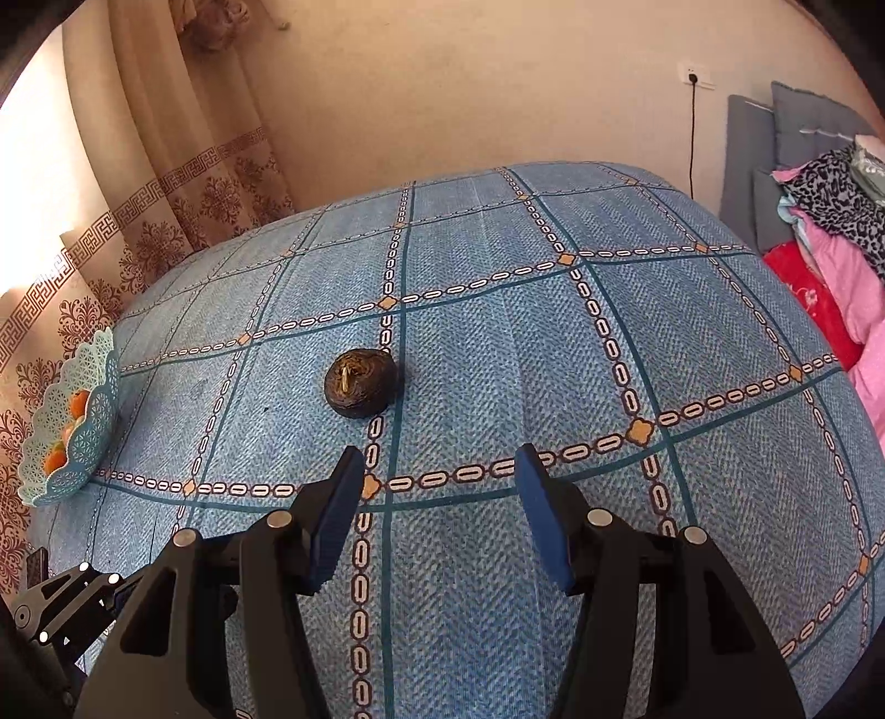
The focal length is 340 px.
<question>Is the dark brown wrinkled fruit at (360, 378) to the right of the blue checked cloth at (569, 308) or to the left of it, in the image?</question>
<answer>left</answer>
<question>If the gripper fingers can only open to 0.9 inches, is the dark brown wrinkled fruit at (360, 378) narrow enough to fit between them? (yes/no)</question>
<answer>no</answer>
